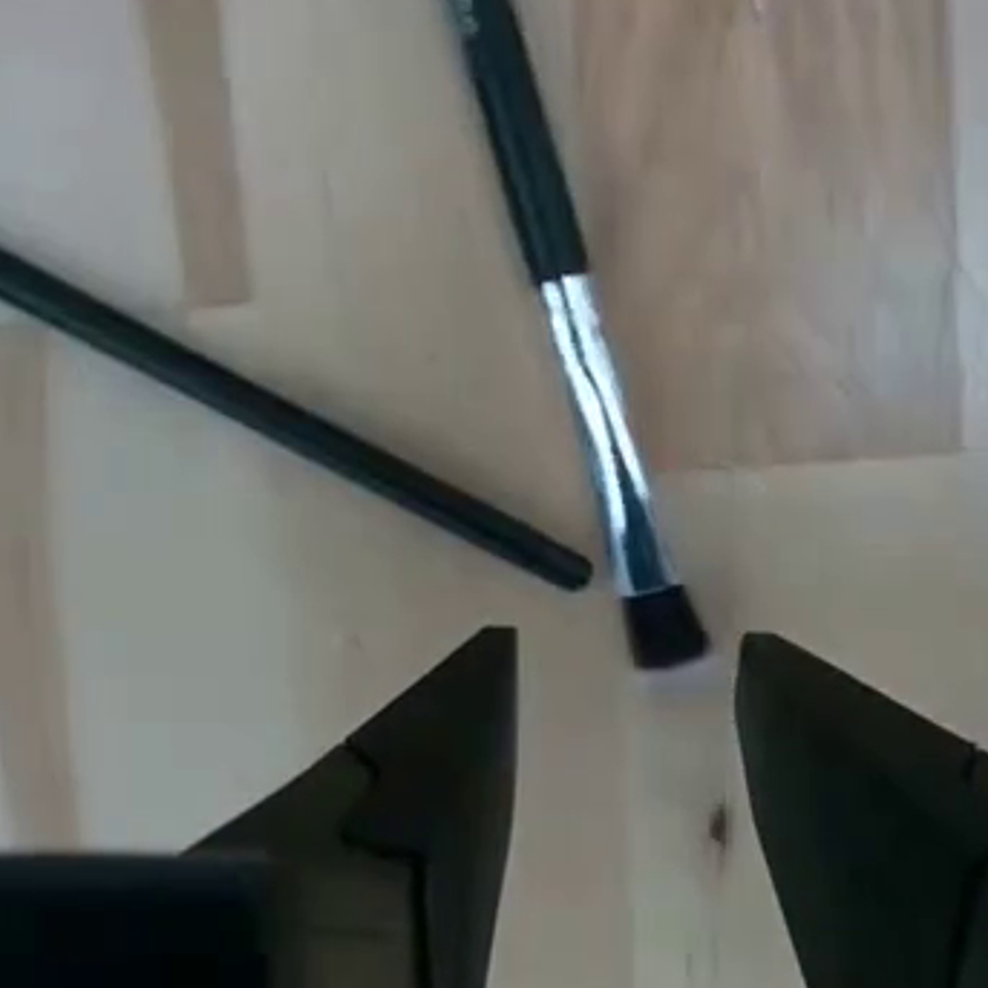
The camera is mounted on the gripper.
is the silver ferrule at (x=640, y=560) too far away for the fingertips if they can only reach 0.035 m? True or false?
False
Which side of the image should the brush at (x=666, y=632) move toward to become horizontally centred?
left
